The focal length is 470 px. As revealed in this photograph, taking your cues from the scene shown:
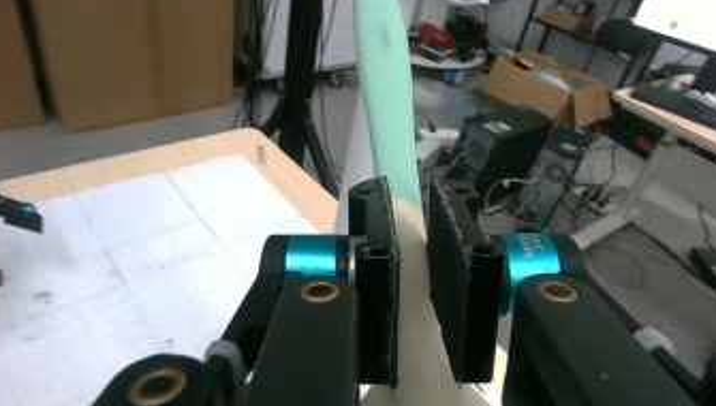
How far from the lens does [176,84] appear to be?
2.046 meters

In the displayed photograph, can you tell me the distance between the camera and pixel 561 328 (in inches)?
2.40

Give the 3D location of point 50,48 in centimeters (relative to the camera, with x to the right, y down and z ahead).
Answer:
(-110.1, -55.5, 164.8)

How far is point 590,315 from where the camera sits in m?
0.063

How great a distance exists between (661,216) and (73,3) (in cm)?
257.1

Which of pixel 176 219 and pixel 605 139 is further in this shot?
pixel 605 139

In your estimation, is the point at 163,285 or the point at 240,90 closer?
the point at 163,285

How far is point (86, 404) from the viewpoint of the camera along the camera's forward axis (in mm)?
432

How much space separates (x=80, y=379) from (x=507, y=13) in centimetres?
345.8

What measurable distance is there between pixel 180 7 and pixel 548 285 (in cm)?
210.6

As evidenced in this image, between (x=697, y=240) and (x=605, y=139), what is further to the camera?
(x=605, y=139)

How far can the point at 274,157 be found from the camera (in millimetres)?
847

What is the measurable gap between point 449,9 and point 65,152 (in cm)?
259.6

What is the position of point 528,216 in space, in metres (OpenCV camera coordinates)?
(0.694, 0.056, 1.878)

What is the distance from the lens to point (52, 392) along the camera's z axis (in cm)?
43.6

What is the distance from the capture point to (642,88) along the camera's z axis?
1.399m

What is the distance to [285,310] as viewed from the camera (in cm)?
6.4

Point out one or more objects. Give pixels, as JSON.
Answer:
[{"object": "spatula", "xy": [385, 82]}]
